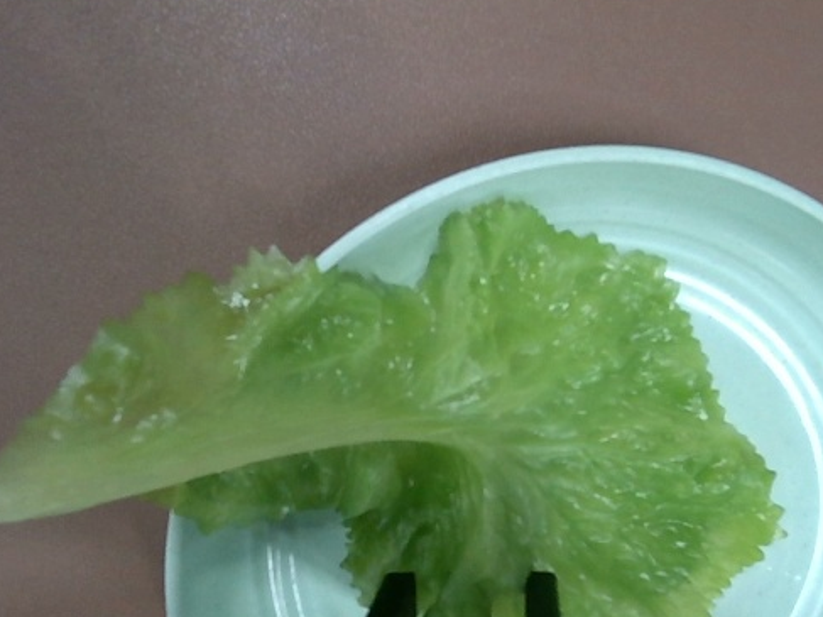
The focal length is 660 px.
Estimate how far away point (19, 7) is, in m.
0.142
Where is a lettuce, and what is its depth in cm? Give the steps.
Location: (501, 418)
Edges: (144, 304), (717, 595)
Size in pixels = √((717 − 144)² + (595 − 304)²) = 643 px
Actual size ≈ 13.5 cm
Distance from the camera = focal length × actual size / size in pixels = 660 × 13.5 / 643 = 13.9 cm
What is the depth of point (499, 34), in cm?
15.7
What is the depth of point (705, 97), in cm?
16.6
